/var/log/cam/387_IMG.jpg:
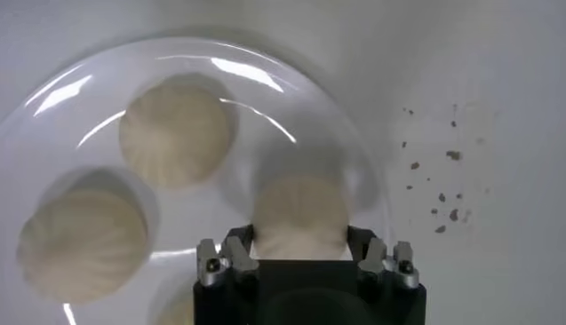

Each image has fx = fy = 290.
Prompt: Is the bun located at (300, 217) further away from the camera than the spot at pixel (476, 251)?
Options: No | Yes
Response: No

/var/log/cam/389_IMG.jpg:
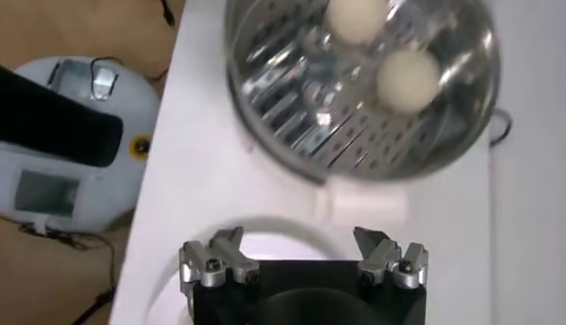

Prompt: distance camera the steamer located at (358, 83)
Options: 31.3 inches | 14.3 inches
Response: 14.3 inches

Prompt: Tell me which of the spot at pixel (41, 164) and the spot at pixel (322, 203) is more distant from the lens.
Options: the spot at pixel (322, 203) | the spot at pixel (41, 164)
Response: the spot at pixel (41, 164)

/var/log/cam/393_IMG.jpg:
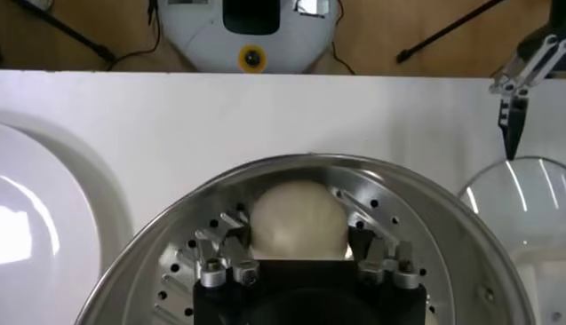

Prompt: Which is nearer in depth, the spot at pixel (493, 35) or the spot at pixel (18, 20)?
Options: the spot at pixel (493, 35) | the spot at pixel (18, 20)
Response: the spot at pixel (18, 20)

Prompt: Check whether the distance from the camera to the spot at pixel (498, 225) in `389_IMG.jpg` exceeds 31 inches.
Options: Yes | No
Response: No

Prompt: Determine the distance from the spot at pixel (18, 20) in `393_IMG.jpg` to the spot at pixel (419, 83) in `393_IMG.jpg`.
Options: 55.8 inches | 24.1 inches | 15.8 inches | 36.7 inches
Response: 55.8 inches

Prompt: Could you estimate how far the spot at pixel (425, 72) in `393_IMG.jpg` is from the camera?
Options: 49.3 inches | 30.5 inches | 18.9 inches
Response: 49.3 inches

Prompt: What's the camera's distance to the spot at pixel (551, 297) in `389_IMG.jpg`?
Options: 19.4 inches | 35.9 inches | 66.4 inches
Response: 19.4 inches

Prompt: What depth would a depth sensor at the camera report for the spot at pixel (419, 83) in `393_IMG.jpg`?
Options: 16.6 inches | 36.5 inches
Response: 16.6 inches

